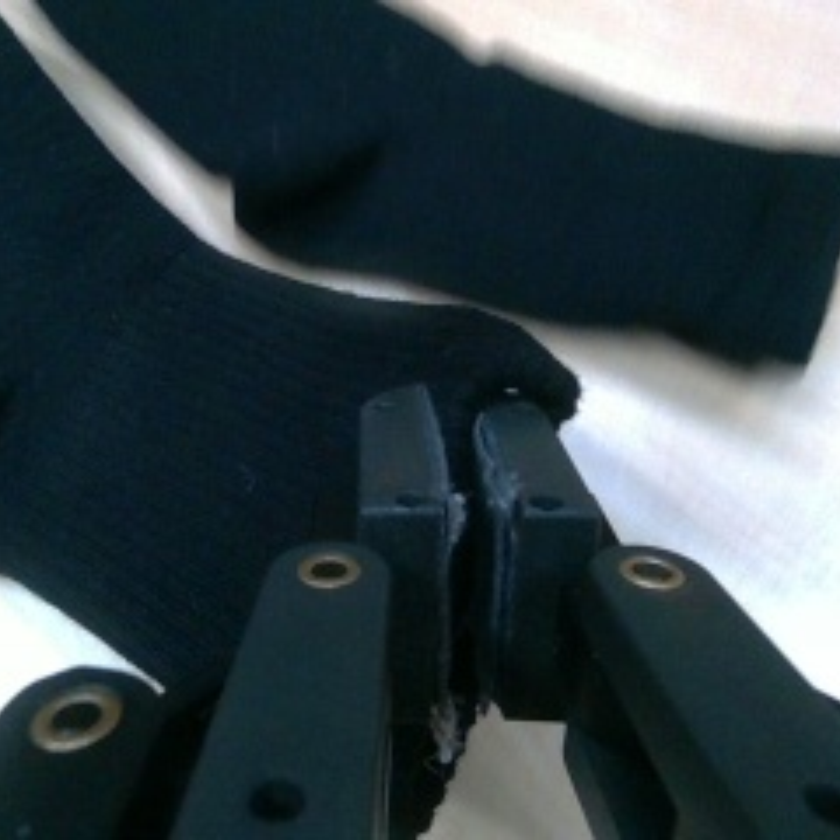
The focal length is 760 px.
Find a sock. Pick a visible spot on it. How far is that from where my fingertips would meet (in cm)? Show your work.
Where the fingertips would meet: at (429, 463), depth ≈ 11.2 cm
Sock: at (418, 166), depth ≈ 19.0 cm
Forward = object depth − fingertip depth = 19.0 − 11.2 = 7.8 cm
Right of the fingertips ≈ 0.3 cm
Down from the fingertips ≈ -7.0 cm
Total distance = √(forward² + right² + down²) = √(7.8² + 0.3² + (-7.0)²) = 10.5 cm
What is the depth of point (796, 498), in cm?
15.1
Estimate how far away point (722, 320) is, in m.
0.162
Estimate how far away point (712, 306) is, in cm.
16.4
